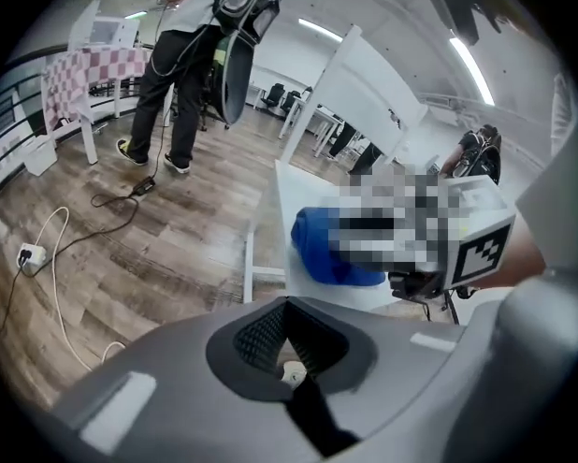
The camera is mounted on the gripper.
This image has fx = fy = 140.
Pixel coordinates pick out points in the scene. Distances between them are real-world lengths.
What's the spatial distance between the spot at 177,151 and the spot at 244,160? Roughly is fine.
644 mm
How far does the camera sit from the spot at 402,262? Roughly is fine.
112 mm
Please give distance of the spot at 368,121 from the spot at 234,321. Roughly is fine.
517 mm
How far away from the viewer does the spot at 234,321 sit? Roughly is fine.
67 mm
Depth of the spot at 223,229 from the viewer? Roughly is fine.
658 mm
Can you tell how far the spot at 368,121 is from the camera? Roughly is fine.
316 mm
What is the distance between the camera and the spot at 177,151? Roughly is fine.
620 mm
Tell me whether the spot at 244,160 is closer to the camera than the spot at 329,264.
No
